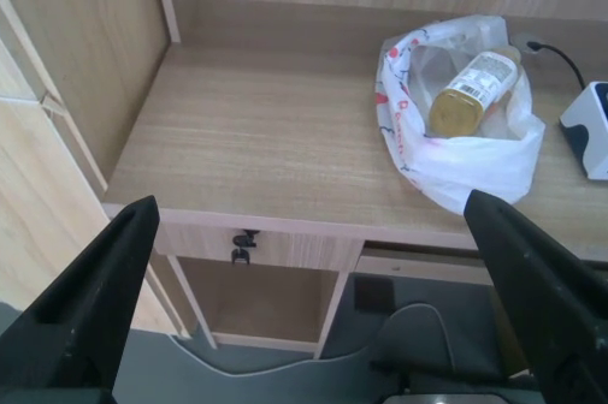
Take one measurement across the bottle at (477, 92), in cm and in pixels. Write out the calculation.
Physical span ≈ 5.7 cm
Edge pixels: (457, 75), (491, 104)
Span in pixels = √((491 − 457)² + (104 − 75)²) = 45 px
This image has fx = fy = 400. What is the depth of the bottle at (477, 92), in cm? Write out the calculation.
Distance from the camera = focal length × physical span ÷ span in pixels = 400 × 5.7 ÷ 45 = 50.7 cm
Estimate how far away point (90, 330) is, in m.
0.09
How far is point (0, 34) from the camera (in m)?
0.35
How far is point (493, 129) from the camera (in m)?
0.54
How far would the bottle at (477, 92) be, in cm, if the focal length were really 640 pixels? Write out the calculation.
Distance from the camera = focal length × physical span ÷ span in pixels = 640 × 5.7 ÷ 45 = 81.1 cm
